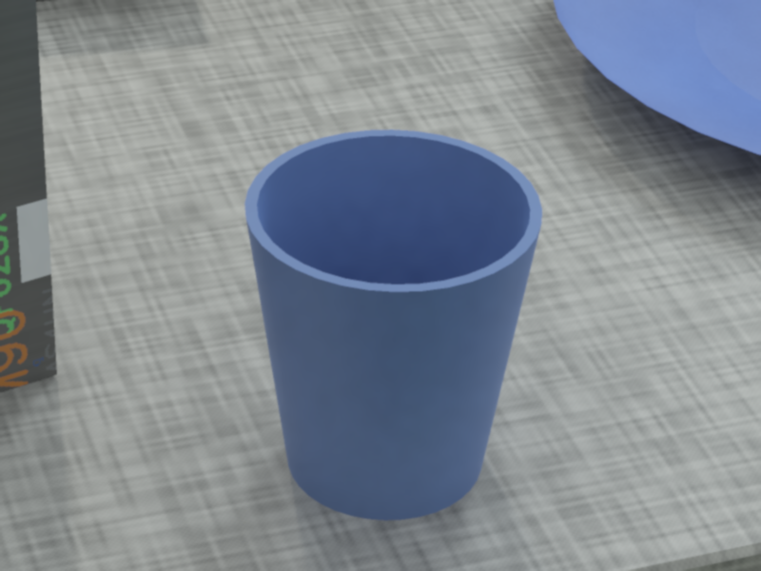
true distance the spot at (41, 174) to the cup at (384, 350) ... 111 mm
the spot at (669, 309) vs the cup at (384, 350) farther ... the spot at (669, 309)
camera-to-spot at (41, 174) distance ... 658 mm
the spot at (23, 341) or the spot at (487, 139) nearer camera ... the spot at (23, 341)
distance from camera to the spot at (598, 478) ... 666 mm
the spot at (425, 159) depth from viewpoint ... 655 mm
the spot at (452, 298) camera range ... 601 mm
